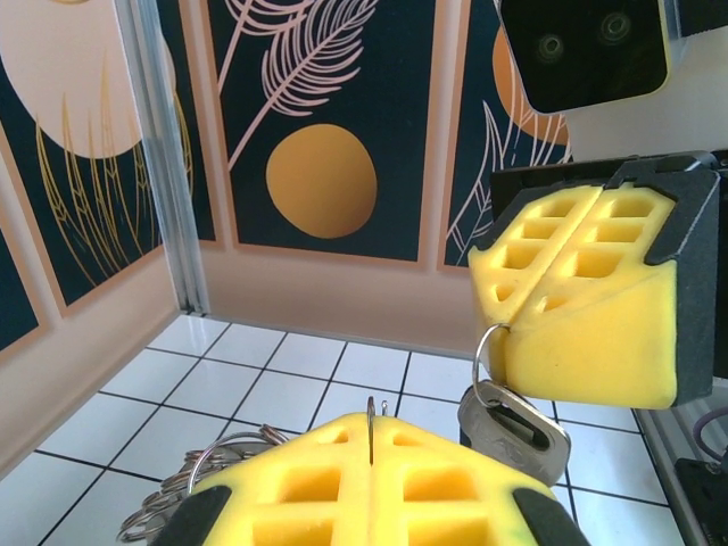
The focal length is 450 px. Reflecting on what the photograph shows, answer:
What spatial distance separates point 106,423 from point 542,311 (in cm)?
60.5

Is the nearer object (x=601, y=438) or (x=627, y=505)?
(x=627, y=505)

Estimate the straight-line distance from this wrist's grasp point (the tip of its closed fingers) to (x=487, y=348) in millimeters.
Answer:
33

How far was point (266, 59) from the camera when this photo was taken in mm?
625

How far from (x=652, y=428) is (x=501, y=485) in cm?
62.1

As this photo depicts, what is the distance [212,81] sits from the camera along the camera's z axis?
656 mm

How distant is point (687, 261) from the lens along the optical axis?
0.320 feet

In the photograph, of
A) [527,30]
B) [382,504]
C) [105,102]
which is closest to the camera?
[382,504]

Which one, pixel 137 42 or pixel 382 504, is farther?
pixel 137 42

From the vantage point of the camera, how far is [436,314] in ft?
2.46

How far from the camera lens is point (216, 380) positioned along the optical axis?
2.062ft

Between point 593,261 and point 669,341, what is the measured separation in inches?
0.92

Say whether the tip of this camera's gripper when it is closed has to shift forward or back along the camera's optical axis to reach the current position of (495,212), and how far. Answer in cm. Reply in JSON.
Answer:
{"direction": "forward", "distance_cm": 7.9}

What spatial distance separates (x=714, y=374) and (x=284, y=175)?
63.8 centimetres

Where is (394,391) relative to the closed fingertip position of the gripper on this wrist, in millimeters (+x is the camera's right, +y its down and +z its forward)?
(43, 124, 519)

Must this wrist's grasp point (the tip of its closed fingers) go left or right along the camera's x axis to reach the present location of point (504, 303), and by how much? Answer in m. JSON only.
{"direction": "right", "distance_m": 0.032}

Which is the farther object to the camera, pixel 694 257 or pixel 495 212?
pixel 495 212

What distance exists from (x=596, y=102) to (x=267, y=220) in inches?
25.62

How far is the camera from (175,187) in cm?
72.9

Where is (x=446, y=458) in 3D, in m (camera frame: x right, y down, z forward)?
(0.014, 0.030, 0.072)

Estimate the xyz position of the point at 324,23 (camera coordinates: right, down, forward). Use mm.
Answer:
(-49, -332, 587)

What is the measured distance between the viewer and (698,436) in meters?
0.53

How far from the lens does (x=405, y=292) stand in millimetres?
745

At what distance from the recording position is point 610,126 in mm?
153

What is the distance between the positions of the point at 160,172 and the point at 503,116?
524mm

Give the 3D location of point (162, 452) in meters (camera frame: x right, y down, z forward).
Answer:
(-0.232, 0.205, 0.519)

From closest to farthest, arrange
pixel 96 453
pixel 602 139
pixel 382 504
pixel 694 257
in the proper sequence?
pixel 382 504 → pixel 694 257 → pixel 602 139 → pixel 96 453
